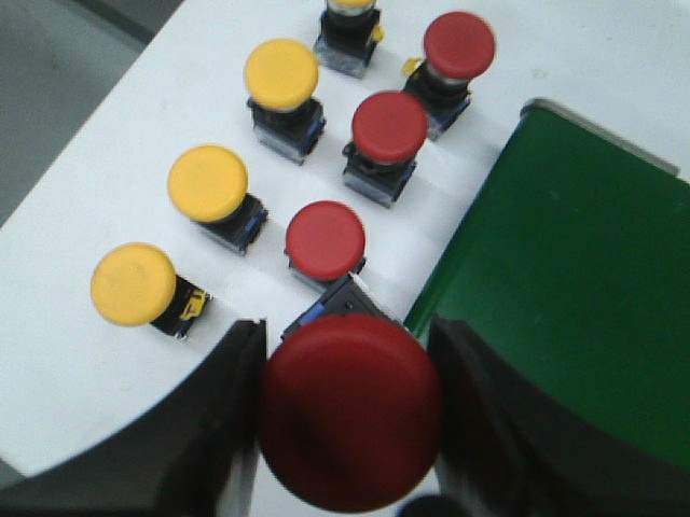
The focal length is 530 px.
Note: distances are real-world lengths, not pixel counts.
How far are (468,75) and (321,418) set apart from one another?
21.8 centimetres

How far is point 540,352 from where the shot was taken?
0.798 feet

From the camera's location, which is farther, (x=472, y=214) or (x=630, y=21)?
(x=630, y=21)

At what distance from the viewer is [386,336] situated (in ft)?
0.354

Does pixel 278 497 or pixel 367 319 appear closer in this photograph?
pixel 367 319

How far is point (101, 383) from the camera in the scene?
30.5 cm

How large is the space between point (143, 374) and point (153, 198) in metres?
0.106

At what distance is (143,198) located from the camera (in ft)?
1.090

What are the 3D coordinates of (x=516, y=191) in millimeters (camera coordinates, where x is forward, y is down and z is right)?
(263, -22, 85)

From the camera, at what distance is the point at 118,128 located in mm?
343

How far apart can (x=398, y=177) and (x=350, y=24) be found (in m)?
0.094

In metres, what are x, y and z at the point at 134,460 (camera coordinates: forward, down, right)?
(0.066, 0.028, -0.026)

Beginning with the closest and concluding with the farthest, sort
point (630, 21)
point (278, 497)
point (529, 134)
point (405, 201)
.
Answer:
point (529, 134)
point (278, 497)
point (405, 201)
point (630, 21)

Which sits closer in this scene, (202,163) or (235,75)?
(202,163)

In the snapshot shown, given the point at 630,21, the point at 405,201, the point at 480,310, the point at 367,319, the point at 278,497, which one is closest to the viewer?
the point at 367,319

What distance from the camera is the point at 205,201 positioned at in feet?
0.829

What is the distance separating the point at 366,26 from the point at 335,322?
0.250 m

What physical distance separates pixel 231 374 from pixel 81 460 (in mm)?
30

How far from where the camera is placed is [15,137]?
1169mm

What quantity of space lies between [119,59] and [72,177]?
100.1 cm

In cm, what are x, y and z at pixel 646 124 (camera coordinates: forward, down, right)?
(35.2, -7.3, 19.8)

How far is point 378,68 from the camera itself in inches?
14.05

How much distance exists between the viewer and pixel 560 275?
0.253 metres
